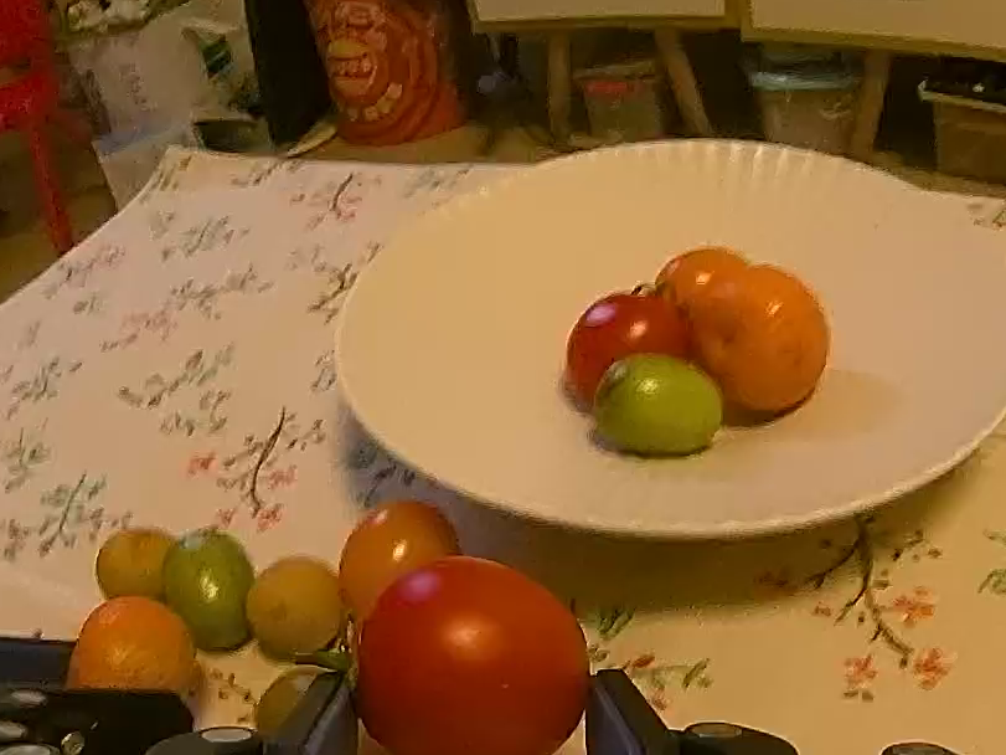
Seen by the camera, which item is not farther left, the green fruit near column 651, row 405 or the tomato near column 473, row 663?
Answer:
the green fruit
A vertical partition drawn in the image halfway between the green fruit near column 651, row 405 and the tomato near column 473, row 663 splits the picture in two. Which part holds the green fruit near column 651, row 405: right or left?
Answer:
right
